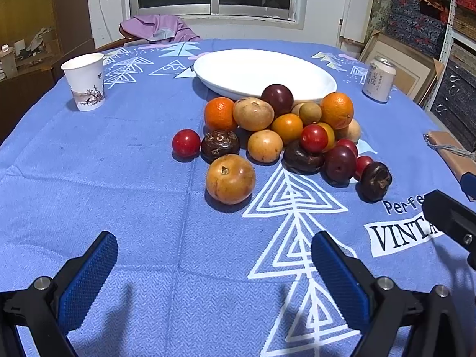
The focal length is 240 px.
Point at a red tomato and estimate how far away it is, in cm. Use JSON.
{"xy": [186, 141], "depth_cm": 24.8}
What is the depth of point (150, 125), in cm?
30.9
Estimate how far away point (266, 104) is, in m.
0.26
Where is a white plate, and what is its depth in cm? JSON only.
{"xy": [237, 74], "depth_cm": 43.0}
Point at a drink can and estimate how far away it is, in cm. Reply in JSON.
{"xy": [381, 74], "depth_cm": 36.8}
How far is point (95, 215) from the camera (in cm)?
20.0
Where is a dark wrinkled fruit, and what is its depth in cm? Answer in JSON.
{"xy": [218, 143], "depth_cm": 25.0}
